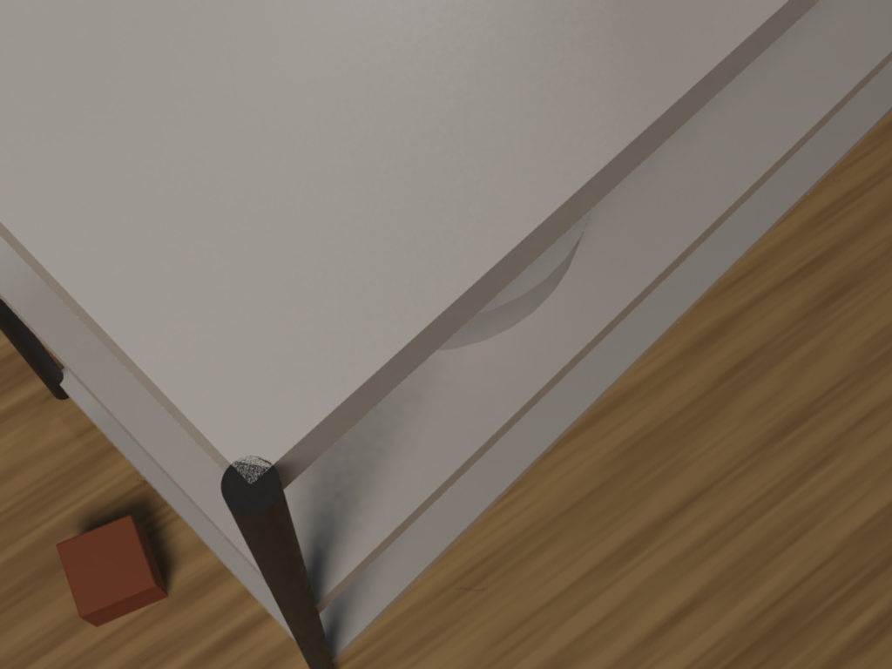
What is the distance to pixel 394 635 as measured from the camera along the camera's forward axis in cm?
46.7

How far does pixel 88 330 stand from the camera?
33.2 centimetres

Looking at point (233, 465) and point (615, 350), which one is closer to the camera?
point (233, 465)

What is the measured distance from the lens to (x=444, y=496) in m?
0.471

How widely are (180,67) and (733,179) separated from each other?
21.7 centimetres

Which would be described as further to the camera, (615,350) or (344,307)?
(615,350)

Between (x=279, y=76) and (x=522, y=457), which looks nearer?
(x=279, y=76)

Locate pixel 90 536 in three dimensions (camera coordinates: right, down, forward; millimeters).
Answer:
(-137, 78, 444)

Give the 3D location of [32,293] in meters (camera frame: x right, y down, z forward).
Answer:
(-0.120, -0.012, 0.335)

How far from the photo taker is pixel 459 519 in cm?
46.8

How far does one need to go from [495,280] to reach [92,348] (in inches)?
6.93

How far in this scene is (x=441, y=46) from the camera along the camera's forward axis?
200 millimetres

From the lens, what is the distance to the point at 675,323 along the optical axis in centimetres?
51.6

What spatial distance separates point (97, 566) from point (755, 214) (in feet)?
1.058

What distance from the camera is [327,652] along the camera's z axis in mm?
374

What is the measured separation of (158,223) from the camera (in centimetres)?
18.4

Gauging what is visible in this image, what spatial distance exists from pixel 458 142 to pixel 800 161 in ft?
1.270
